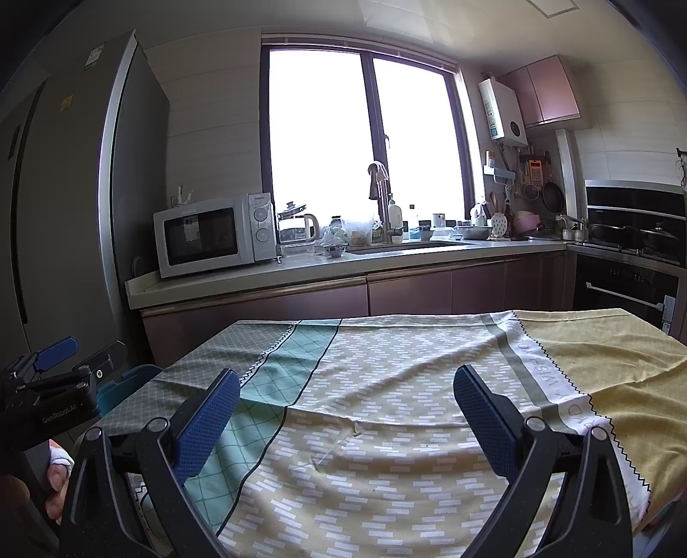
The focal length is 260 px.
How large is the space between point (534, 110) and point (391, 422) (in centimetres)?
239.3

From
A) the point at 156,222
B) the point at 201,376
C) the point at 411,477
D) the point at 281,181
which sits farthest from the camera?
the point at 281,181

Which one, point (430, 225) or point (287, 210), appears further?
point (430, 225)

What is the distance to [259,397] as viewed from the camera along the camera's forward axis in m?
0.290

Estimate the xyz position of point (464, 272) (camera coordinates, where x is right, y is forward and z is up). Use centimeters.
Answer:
(45.8, 94.1, 9.6)

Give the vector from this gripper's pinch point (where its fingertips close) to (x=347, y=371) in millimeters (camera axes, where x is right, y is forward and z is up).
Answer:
(2, 219, -64)

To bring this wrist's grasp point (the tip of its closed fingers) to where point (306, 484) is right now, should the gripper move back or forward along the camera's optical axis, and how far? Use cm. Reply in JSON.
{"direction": "forward", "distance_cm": 4.2}

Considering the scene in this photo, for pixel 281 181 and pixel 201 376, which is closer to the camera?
pixel 201 376

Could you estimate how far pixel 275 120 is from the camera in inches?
47.95

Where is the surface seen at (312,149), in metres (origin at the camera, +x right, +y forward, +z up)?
(-0.184, 1.321, 0.840)

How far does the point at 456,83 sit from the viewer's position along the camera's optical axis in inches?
55.98

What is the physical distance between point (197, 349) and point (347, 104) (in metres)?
1.577

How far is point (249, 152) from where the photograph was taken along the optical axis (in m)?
1.116

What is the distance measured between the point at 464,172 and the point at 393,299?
142.3cm

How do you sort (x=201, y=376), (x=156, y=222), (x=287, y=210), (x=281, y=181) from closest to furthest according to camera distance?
(x=201, y=376) < (x=156, y=222) < (x=287, y=210) < (x=281, y=181)

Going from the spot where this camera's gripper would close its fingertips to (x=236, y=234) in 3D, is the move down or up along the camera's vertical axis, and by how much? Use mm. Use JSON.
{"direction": "up", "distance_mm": 253}

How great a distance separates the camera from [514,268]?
105.0 centimetres

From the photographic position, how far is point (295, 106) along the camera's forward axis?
4.021ft

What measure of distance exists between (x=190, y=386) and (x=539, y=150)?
103.25 inches

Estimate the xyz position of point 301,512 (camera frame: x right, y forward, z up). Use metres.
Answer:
(-0.032, 0.144, -0.158)

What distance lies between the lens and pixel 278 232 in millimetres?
1243

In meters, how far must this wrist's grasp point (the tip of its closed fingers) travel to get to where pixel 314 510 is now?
0.124

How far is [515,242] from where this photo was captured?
46.42 inches

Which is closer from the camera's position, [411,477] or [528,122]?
[411,477]

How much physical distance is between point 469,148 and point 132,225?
6.830ft

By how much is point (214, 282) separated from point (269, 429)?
55.7cm

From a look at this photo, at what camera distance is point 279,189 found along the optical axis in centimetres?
132.3
